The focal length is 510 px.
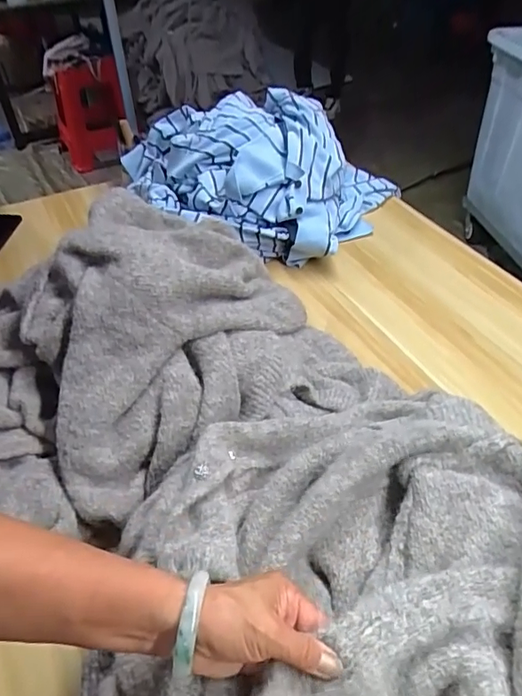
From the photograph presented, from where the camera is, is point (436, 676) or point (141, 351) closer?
point (436, 676)

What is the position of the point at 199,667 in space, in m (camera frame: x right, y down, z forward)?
(-0.043, 0.221, 0.350)

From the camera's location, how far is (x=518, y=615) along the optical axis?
0.374 meters

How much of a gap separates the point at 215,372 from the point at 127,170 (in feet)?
2.481

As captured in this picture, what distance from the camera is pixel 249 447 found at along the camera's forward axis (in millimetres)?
581

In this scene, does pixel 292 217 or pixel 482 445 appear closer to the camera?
pixel 482 445

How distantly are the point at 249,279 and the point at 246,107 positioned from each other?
1.531 feet

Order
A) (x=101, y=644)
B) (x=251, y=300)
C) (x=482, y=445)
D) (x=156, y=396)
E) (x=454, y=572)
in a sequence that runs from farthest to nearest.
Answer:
(x=251, y=300), (x=156, y=396), (x=482, y=445), (x=454, y=572), (x=101, y=644)

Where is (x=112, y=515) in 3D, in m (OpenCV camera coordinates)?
(-0.171, 0.193, 0.582)

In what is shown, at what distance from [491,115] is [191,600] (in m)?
2.201

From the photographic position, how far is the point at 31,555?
1.135ft

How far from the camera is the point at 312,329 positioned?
2.717 ft

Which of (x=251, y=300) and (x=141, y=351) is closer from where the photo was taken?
(x=141, y=351)

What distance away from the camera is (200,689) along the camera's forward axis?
0.378 m

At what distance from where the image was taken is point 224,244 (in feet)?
2.400

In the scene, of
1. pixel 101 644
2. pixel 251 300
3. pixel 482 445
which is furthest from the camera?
pixel 251 300

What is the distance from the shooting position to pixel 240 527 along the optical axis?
1.623 feet

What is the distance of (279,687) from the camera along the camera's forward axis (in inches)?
13.73

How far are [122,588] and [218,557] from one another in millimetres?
105

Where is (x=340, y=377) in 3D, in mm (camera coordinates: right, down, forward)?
(116, 43, 738)

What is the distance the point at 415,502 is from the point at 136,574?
0.834ft

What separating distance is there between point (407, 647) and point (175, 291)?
18.63 inches

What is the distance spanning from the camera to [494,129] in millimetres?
1990
